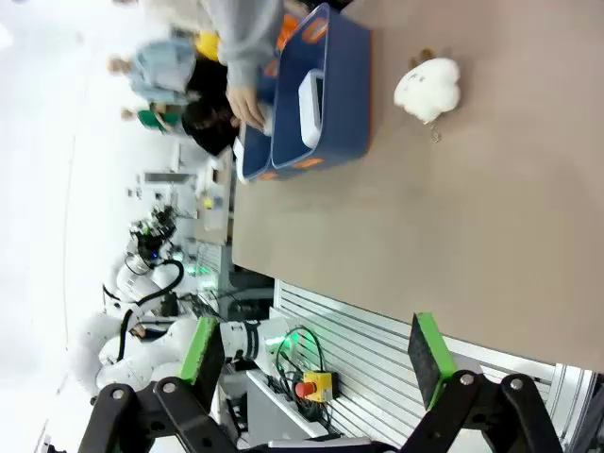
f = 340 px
Range to point 540,316?
26.4 cm

Range to the basket at 344,94?
49.6 cm

Range to point 64,49?
377.9 cm

Range to point 360,26?
51.7 cm

Range to point 54,49?
368.8 cm

Range to point 215,339?
12.9 cm

What distance is there between point 49,417 and the basket at 344,94?
472.8 cm

Out of point 313,186 and point 49,417, which one is the farther away?
point 49,417

